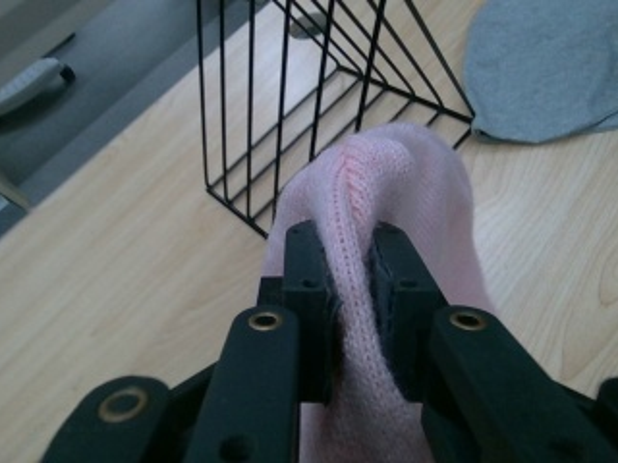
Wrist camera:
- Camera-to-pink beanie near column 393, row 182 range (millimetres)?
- 114 millimetres.
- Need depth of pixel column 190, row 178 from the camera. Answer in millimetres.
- 407 millimetres.
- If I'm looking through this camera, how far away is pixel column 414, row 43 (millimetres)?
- 428 millimetres.
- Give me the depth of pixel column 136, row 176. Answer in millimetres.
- 426 millimetres.
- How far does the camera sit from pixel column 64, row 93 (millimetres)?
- 1610 millimetres.
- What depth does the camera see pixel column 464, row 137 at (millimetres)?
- 351 millimetres.
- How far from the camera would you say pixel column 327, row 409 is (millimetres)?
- 90 millimetres.
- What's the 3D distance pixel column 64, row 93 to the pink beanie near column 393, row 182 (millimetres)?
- 1864 millimetres.
